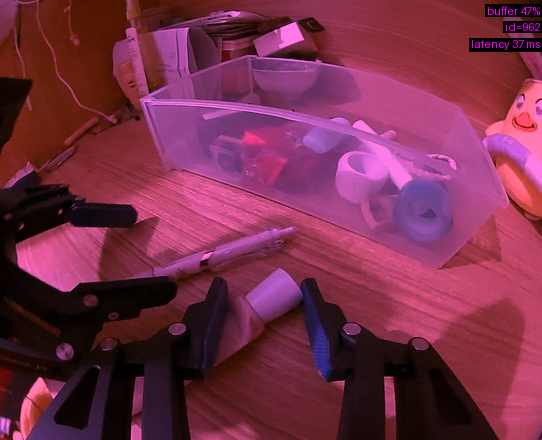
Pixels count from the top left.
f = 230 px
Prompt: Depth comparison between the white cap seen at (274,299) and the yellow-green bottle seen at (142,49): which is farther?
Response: yellow-green bottle

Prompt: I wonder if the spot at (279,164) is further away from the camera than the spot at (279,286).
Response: Yes.

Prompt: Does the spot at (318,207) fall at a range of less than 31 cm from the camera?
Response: Yes.

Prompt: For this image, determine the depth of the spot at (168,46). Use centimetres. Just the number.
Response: 23.5

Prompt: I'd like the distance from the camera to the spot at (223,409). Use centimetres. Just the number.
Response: 8.5

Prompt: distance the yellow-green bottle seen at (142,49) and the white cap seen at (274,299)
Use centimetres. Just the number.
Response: 36.4

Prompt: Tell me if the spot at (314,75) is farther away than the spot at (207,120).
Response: Yes.

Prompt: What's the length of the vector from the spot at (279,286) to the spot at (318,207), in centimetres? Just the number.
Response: 6.6

